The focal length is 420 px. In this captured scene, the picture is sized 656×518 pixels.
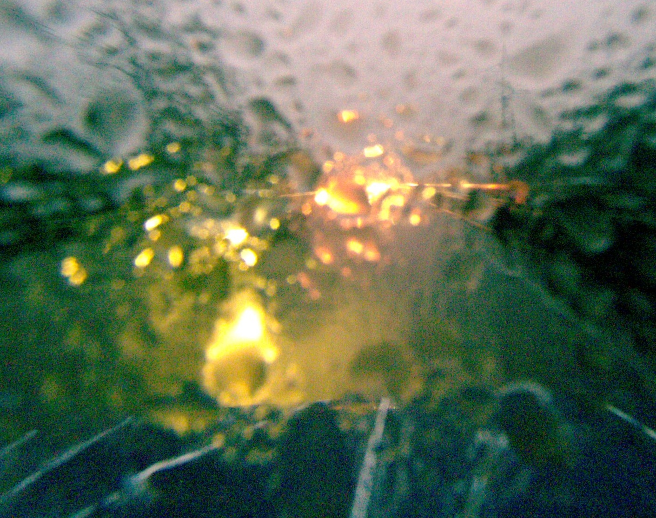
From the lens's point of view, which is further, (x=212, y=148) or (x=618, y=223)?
(x=212, y=148)

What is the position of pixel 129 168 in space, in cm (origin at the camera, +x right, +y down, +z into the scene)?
(-1668, -795, 3809)

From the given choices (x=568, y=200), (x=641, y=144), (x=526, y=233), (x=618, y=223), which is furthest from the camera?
(x=641, y=144)

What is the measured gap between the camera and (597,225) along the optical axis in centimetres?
713

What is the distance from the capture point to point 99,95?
38943 millimetres

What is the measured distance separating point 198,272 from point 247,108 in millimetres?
72553

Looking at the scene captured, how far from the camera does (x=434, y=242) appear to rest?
10.8 meters

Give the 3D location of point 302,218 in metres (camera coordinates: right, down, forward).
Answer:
(-0.80, -1.39, 14.35)

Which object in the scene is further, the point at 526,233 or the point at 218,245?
the point at 526,233

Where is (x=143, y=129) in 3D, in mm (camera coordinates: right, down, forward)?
(-17501, -12627, 42095)

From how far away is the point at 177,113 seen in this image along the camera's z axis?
45008mm

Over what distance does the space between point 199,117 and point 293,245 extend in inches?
1557

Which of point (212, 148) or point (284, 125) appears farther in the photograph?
point (284, 125)

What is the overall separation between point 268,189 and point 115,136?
40332mm

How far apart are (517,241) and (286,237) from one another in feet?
19.2

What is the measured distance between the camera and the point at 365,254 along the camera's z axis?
7381 millimetres

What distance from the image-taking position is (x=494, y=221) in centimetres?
1268

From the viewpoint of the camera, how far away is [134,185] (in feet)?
133

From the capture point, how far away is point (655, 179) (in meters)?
41.9

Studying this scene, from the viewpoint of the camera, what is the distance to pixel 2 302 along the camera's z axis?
25.2ft

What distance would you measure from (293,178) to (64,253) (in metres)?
63.9

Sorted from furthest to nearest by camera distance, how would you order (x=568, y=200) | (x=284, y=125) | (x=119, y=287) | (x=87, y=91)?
1. (x=284, y=125)
2. (x=87, y=91)
3. (x=568, y=200)
4. (x=119, y=287)

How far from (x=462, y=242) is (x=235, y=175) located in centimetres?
6596
